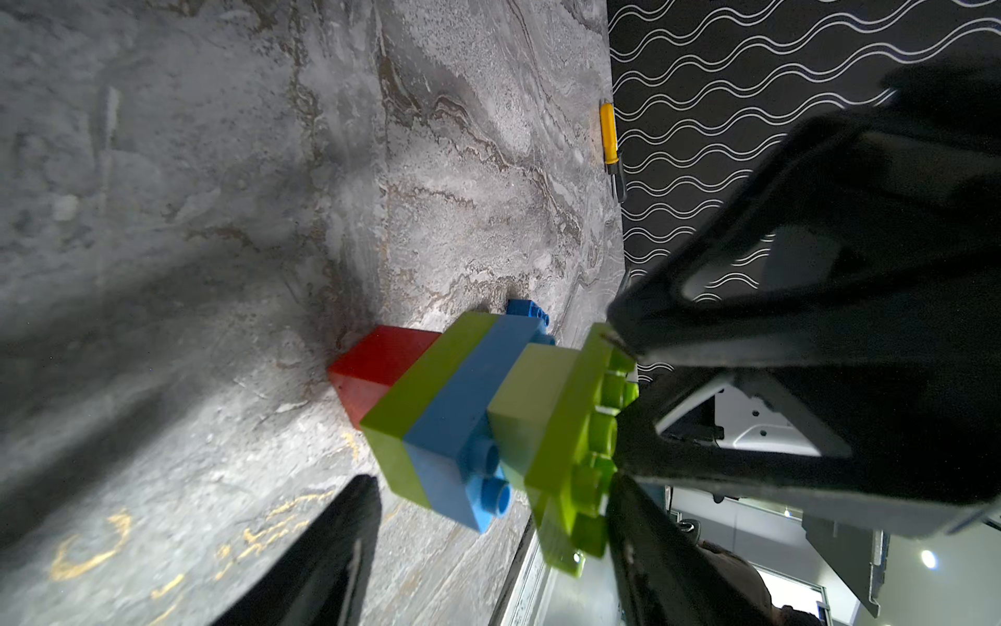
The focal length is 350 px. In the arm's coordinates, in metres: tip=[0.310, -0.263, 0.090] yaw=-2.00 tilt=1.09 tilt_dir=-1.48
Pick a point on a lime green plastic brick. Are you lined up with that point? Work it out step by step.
Lime green plastic brick: pixel (523, 402)
Spot straight below the gripper: (493, 493)
Error right in the image ≈ 0.010 m
Error up in the image ≈ 0.022 m
Image right, in the arm's axes = (cos(yaw), sin(yaw)) = (cos(-2.00), sin(-2.00)) = (-0.416, -0.909)
Image up, in the arm's axes = (-sin(yaw), cos(yaw)) = (0.909, -0.416)
Move = error right × image right + error up × image up = 0.010 × (-0.416, -0.909) + 0.022 × (0.909, -0.416) = (0.016, -0.018) m
New position = tip + move = (0.310, -0.263) + (0.016, -0.018) = (0.326, -0.281) m
Distance to move = √(0.016² + (-0.018)²) = 0.024 m
Lined up (within 0.02 m)? 0.024 ≥ 0.02, so no
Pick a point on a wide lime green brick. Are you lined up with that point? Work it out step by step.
Wide lime green brick: pixel (391, 418)
Spot straight below the gripper: (493, 493)
Error right in the image ≈ -0.005 m
Error up in the image ≈ 0.015 m
Image right, in the arm's axes = (cos(yaw), sin(yaw)) = (cos(-2.00), sin(-2.00)) = (-0.416, -0.909)
Image up, in the arm's axes = (-sin(yaw), cos(yaw)) = (0.909, -0.416)
Move = error right × image right + error up × image up = -0.005 × (-0.416, -0.909) + 0.015 × (0.909, -0.416) = (0.016, -0.002) m
New position = tip + move = (0.310, -0.263) + (0.016, -0.002) = (0.326, -0.265) m
Distance to move = √(0.016² + (-0.002)²) = 0.016 m
Lined up (within 0.02 m)? 0.016 < 0.02, so yes
